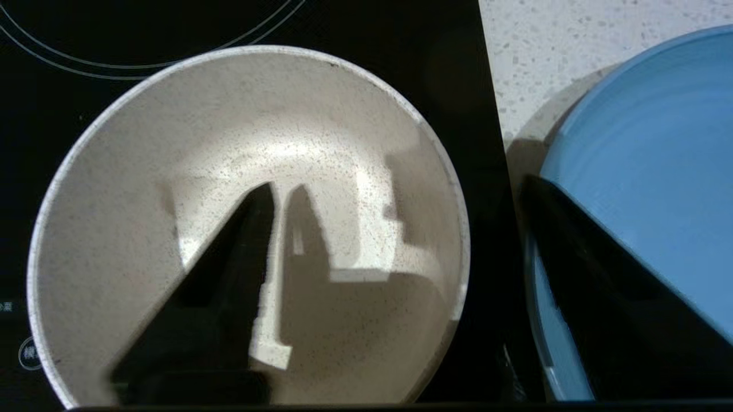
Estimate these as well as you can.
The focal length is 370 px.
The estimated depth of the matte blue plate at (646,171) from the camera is 6.0 inches.
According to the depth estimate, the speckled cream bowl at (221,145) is 5.9 inches from the camera.
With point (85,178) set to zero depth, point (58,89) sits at 2.1 inches.
